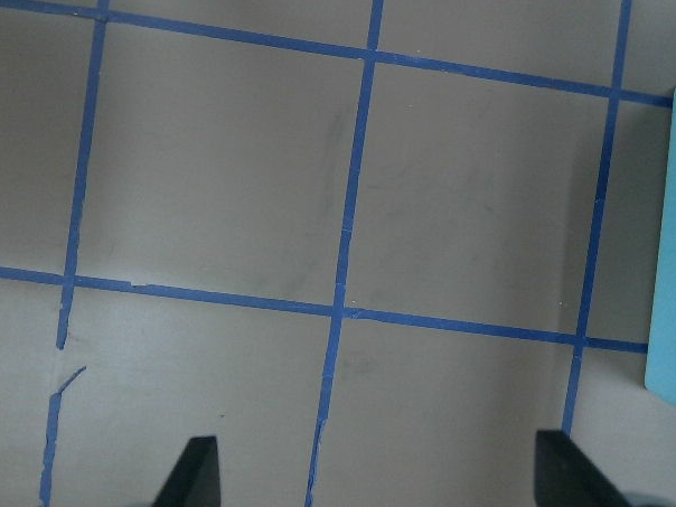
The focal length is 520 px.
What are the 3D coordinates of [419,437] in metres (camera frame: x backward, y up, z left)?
(-0.498, -0.176, -0.078)

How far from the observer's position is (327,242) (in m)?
0.483

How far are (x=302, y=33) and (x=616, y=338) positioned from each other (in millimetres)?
415

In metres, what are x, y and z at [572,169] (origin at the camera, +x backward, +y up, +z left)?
(-0.496, 0.080, -0.222)

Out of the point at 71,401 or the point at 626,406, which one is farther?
the point at 626,406

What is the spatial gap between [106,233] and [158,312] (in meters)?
0.085

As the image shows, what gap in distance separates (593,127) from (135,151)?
426 mm

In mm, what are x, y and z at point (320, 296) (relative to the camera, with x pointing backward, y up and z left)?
(-485, -40, 16)

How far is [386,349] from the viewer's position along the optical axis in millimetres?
492

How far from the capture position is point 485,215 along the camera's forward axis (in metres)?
0.492

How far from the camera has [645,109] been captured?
498 millimetres

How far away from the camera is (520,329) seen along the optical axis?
50.0cm

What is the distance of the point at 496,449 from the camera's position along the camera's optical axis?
1.653ft

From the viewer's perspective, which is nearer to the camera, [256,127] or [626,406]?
[256,127]

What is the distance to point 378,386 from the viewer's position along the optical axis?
493mm

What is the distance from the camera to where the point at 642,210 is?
50.2 centimetres

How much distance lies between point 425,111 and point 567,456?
0.400m

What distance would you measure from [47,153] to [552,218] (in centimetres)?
46.7

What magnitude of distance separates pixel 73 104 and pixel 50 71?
35 millimetres

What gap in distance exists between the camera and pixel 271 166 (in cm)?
47.6
